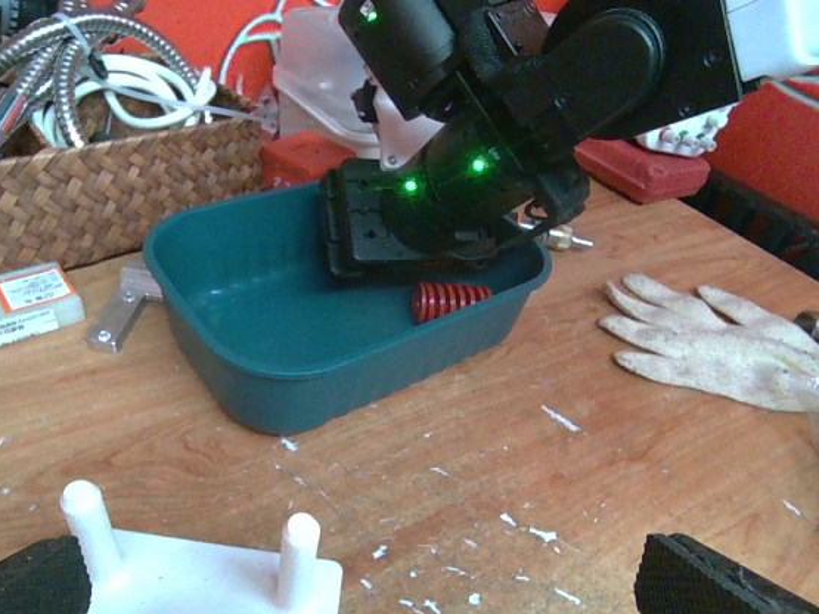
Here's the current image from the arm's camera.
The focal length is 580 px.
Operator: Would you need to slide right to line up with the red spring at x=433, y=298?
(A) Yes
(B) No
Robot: A
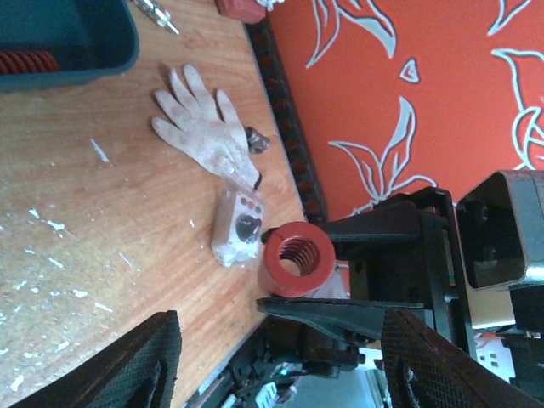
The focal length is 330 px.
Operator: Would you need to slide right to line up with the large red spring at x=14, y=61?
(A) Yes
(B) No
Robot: B
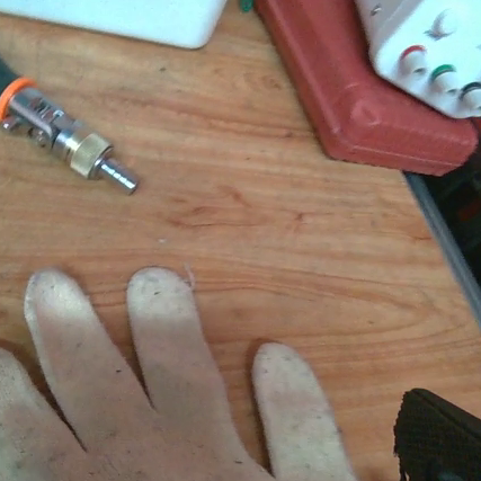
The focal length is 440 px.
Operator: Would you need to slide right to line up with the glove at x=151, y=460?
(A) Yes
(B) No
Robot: B
